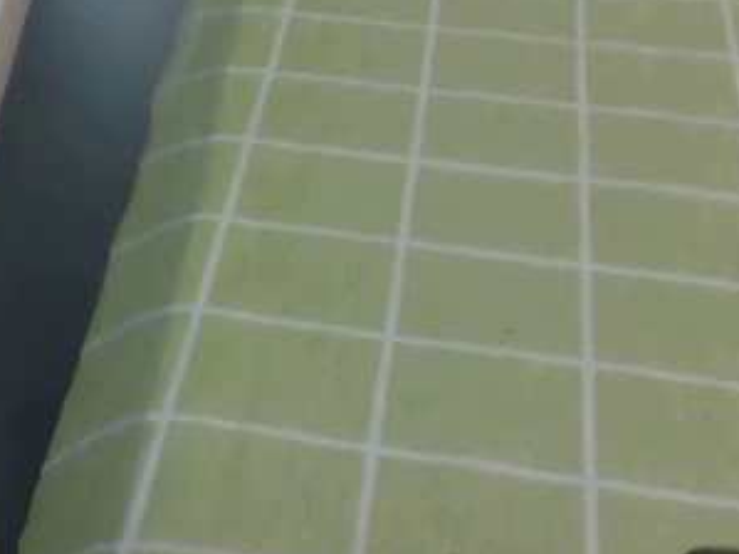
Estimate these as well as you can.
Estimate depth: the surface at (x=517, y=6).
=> It's about 20 in away.
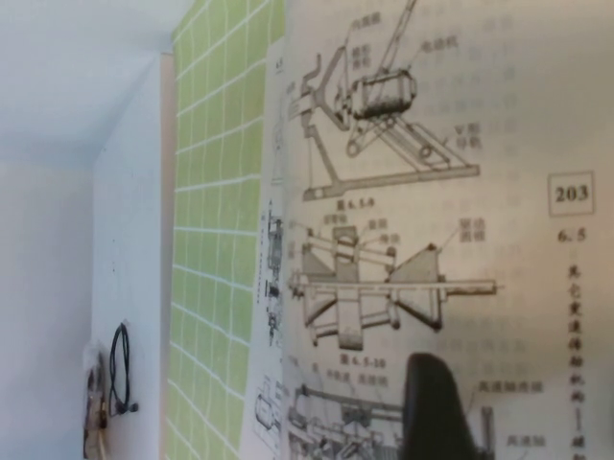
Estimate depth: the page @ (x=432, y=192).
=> It's about 7 in away.
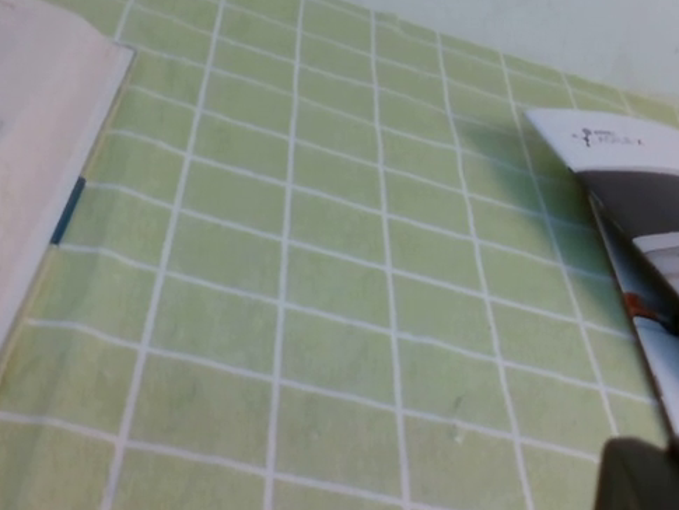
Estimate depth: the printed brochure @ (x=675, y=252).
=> It's about 16 in away.
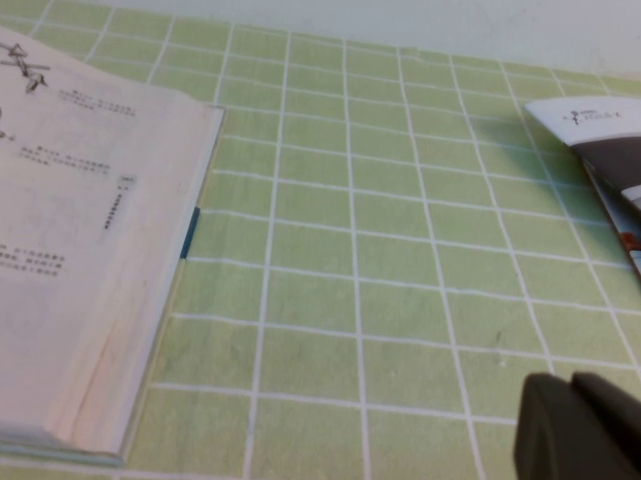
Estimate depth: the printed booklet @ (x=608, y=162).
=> It's about 16 in away.
